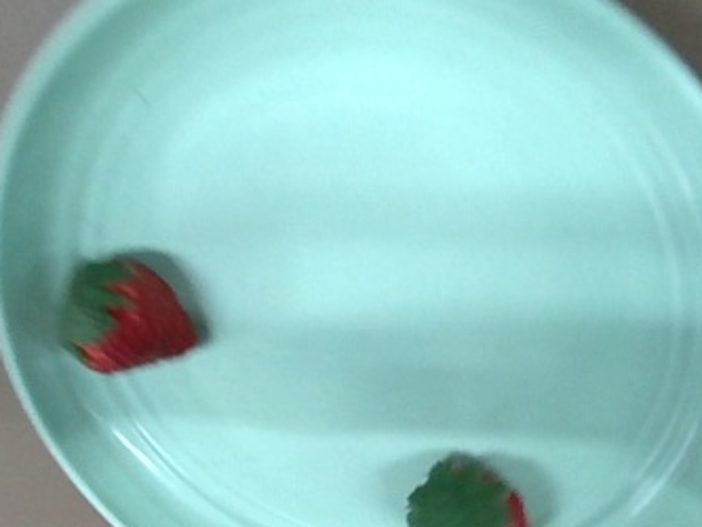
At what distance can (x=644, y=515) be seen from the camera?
206 mm

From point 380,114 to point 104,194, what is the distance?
3.10 inches

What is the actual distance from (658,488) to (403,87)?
117 mm

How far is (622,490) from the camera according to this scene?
0.21 meters

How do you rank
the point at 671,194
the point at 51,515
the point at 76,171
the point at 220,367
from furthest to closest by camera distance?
the point at 51,515 → the point at 220,367 → the point at 76,171 → the point at 671,194

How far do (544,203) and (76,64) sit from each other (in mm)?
115

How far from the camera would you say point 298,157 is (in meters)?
0.20

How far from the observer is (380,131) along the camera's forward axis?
197mm

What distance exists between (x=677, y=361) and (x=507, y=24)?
0.09 m

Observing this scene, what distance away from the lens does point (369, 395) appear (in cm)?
22.7

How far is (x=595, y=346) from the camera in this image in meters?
0.20

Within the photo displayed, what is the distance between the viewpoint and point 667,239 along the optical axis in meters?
0.18

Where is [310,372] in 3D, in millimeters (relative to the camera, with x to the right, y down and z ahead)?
(-11, 31, 230)

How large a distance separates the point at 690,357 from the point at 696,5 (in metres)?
0.08

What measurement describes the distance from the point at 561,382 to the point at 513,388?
1.3 cm

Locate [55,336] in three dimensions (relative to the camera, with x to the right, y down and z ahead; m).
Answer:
(-0.085, 0.021, 0.232)

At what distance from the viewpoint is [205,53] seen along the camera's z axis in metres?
0.20

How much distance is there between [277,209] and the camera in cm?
21.3

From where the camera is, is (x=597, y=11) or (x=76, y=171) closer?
(x=597, y=11)

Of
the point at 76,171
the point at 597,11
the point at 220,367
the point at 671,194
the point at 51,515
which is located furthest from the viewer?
the point at 51,515

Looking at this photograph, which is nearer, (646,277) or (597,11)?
(597,11)

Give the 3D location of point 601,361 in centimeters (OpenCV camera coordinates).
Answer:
(6.2, 2.4, 20.3)

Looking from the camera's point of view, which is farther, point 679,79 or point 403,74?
point 403,74
